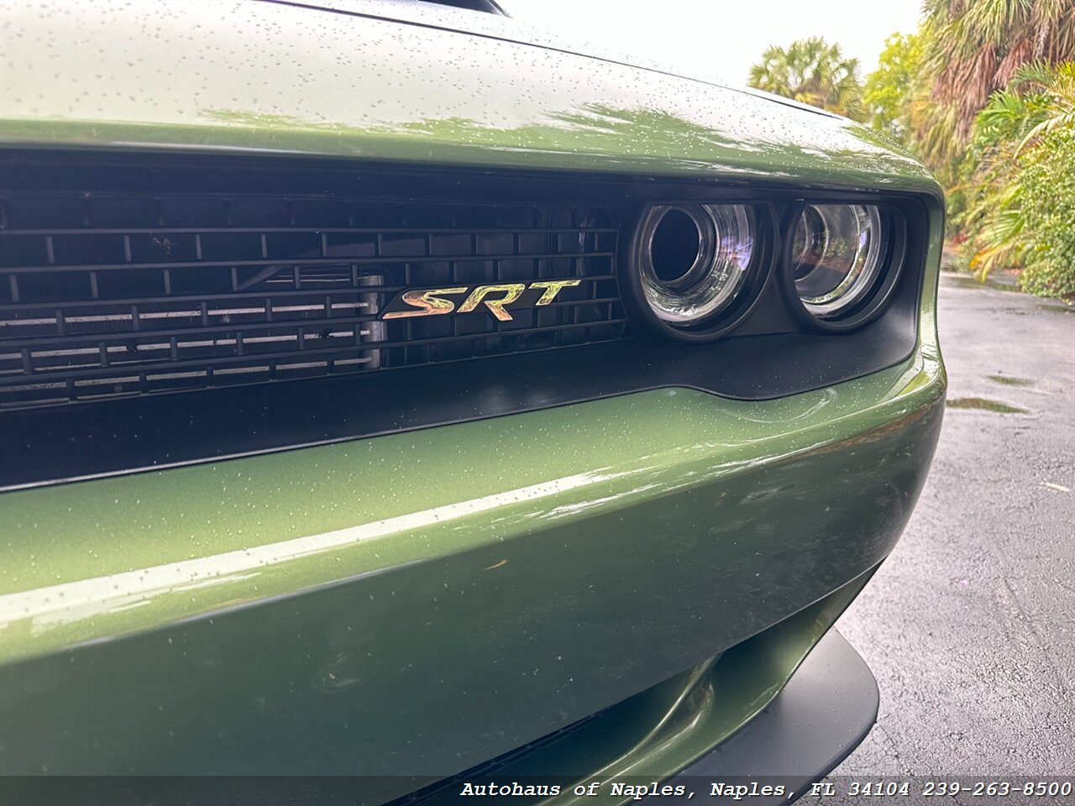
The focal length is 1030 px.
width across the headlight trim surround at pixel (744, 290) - 17.1 cm
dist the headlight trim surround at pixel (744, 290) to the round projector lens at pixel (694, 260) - 6.3 cm
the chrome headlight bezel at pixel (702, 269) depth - 111.9 cm
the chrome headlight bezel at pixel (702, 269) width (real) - 18.4 cm
